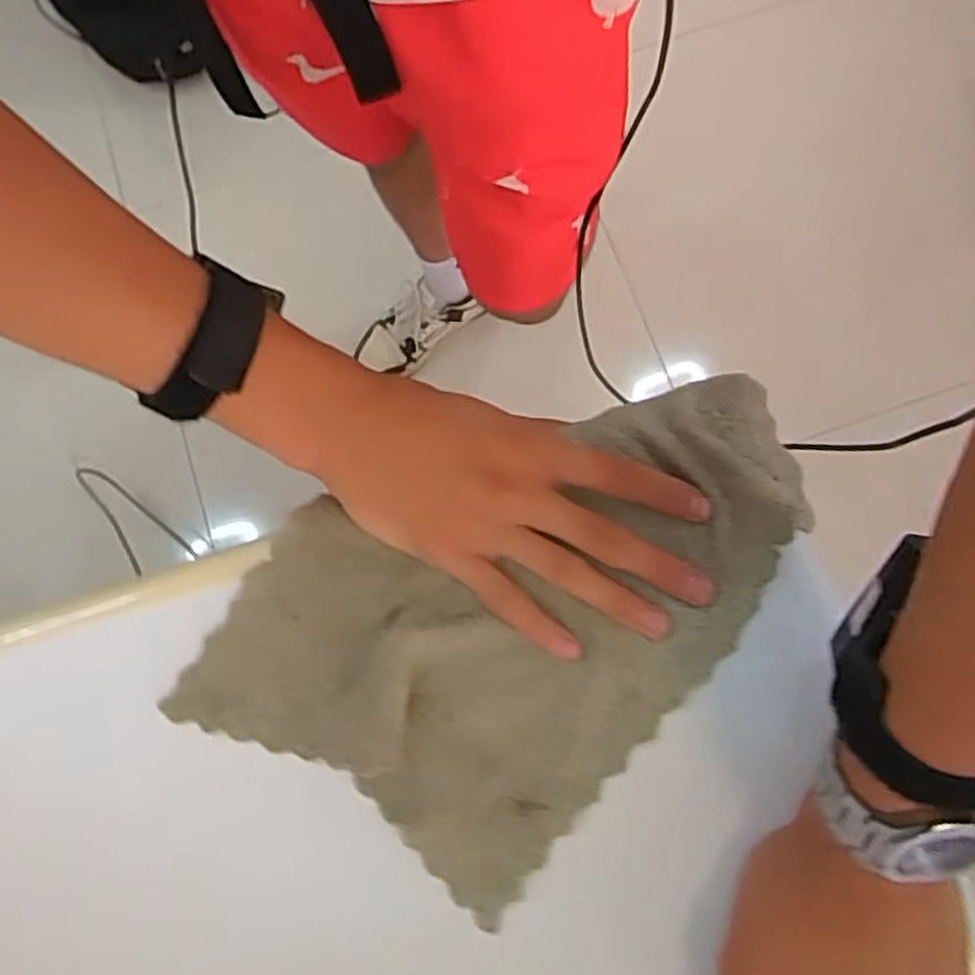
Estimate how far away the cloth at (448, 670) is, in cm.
36.9
